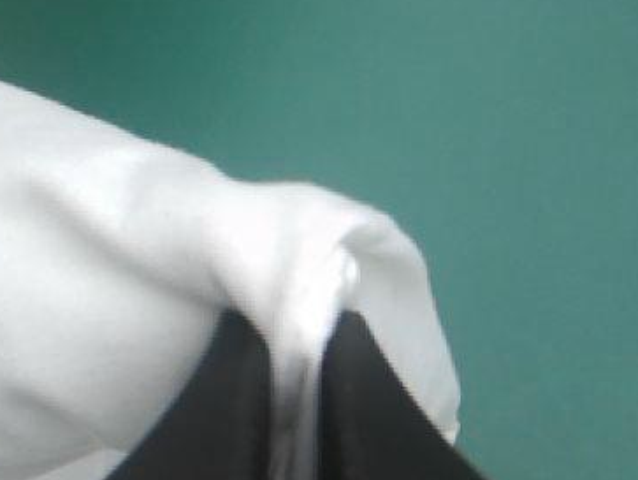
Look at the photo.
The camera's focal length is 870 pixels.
The spot at pixel 489,87 has a depth from the camera of 42.3cm.
The spot at pixel 347,301 and the spot at pixel 489,87 are 32.7cm apart.
Between the spot at pixel 347,301 and the spot at pixel 354,139, the one lying at greater depth is the spot at pixel 354,139.
The distance from the camera to the spot at pixel 461,222 is 40.2cm.
In this image, the depth of the spot at pixel 264,0 is roughly 43.3cm.
distance from the spot at pixel 468,247 to the spot at pixel 461,222 is roughly 1.2cm
The spot at pixel 468,247 sits 39.9cm from the camera.
